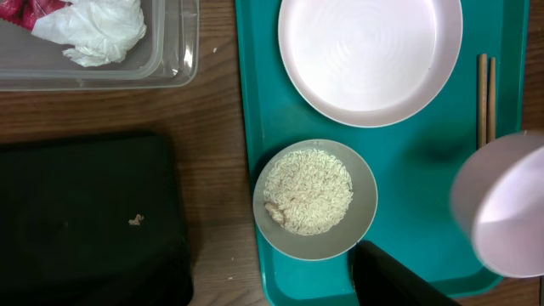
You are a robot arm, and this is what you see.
Seen from the camera, the spot at pixel 274,167 lies at a depth of 11.4 inches.
The distance between the lens and the spot at pixel 152,74 is 10.8 inches.
The range from the camera to the spot at pixel 138,65 is 10.7 inches.
